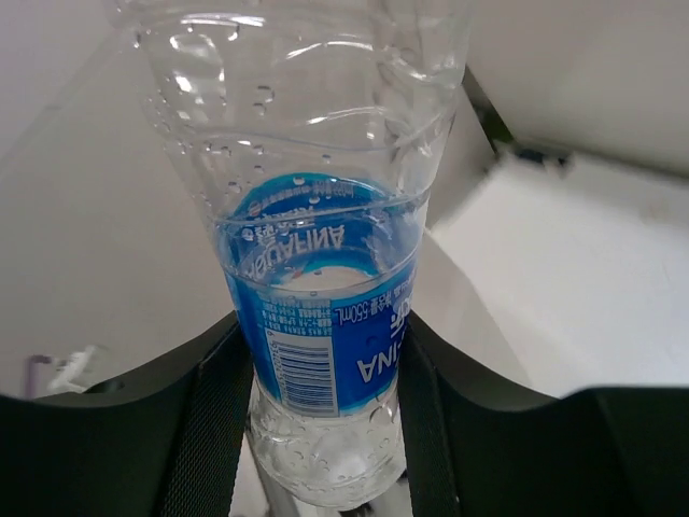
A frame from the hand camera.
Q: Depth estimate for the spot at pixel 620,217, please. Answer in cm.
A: 57.1 cm
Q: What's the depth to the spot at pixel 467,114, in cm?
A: 73.9 cm
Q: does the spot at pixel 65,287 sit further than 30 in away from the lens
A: no
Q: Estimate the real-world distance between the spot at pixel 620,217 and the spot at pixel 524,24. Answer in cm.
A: 28.4 cm
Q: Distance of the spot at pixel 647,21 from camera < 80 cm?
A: yes
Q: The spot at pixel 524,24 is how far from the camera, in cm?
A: 50.0 cm
